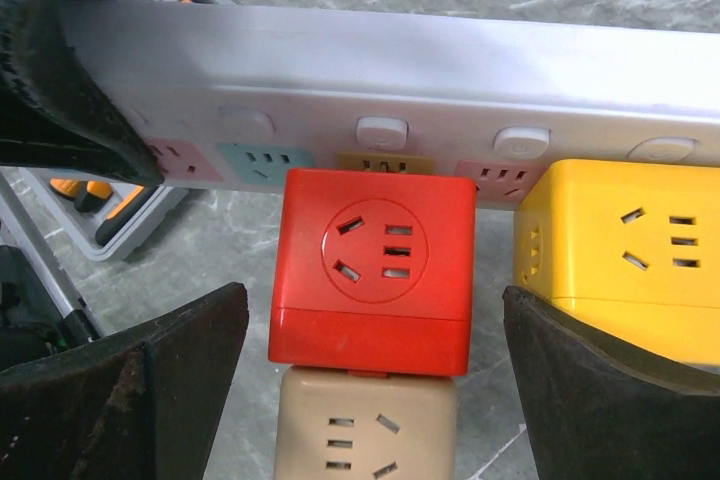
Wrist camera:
(1) If the red cube near [374, 262] is tapped gently on its left side as the camera sees it, so it shifts a bit, are the yellow plug cube near [636, 244] and the red cube near [374, 262] closer together or further apart afterwards?
Solution: Closer together.
(2) Compared with the yellow plug cube near [636, 244], which side edge of the frame is the red cube near [374, 262] farther from, right or left?
Solution: Right.
